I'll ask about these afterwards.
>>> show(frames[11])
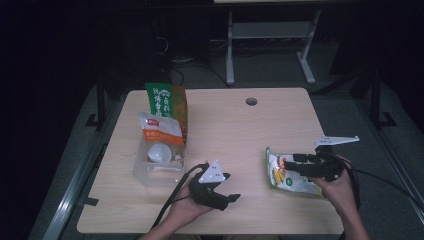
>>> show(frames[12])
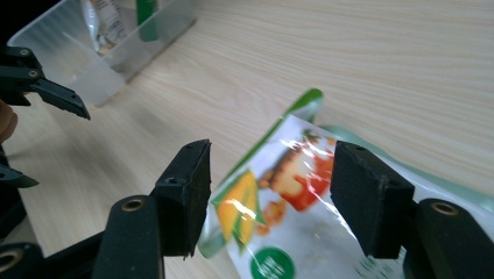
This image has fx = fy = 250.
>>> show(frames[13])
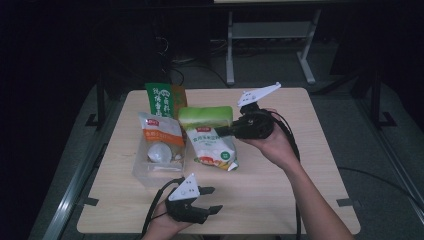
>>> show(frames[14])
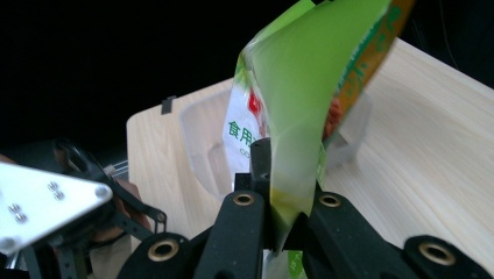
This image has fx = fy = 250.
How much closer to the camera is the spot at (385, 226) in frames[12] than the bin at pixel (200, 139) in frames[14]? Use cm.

33.4cm

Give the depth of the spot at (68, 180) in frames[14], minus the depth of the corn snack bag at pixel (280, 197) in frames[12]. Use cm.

2.2cm

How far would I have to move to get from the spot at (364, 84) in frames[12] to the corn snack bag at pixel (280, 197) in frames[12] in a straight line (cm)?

15.0cm

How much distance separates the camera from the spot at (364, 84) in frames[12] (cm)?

23.4cm

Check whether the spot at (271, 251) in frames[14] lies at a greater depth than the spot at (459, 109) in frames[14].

no

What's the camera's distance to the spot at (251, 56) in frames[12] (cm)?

31.1cm

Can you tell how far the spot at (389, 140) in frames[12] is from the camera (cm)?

19.7cm

